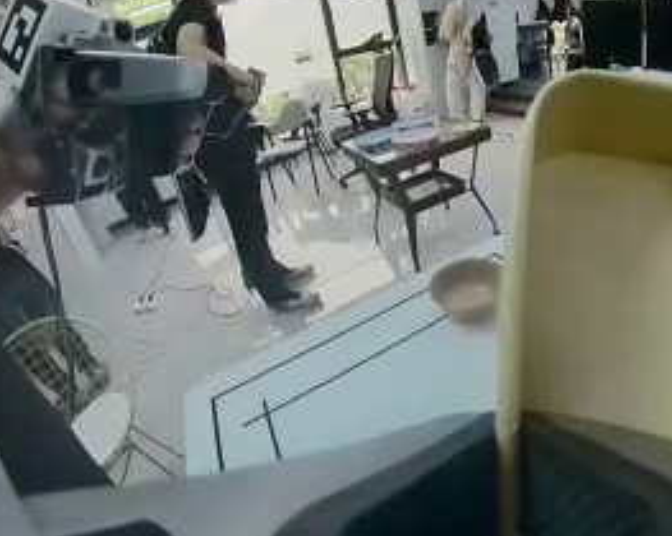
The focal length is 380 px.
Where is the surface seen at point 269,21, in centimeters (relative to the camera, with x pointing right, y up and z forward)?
(-97.9, 281.6, 433.6)

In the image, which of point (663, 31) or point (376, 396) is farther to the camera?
point (663, 31)

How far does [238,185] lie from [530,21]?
505.9 centimetres

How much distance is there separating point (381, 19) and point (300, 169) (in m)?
2.272

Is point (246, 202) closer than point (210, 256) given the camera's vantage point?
Yes

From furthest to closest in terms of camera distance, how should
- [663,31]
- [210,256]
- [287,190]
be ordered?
[287,190], [210,256], [663,31]

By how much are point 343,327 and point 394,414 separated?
0.632 ft

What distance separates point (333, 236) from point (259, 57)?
294.1 centimetres

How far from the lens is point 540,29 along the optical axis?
4.353 metres

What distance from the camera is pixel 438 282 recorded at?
565 millimetres

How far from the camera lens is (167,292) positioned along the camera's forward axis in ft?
9.703

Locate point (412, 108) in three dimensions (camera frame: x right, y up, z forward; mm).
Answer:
(838, 1961, 4522)

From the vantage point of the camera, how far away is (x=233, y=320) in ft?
7.719

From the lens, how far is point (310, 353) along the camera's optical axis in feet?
1.965

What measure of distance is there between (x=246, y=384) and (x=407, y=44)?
4.883 metres

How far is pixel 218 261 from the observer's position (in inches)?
121.21

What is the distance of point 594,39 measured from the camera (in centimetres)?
180.1

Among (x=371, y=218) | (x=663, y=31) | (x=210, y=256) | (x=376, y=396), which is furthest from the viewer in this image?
(x=210, y=256)

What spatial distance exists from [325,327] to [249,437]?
0.653 ft

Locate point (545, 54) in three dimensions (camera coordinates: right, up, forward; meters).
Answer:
(2.804, 3.160, 4.523)

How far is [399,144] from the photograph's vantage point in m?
1.768

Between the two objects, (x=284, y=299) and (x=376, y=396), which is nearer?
(x=376, y=396)

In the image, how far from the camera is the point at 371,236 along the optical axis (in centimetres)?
260.4
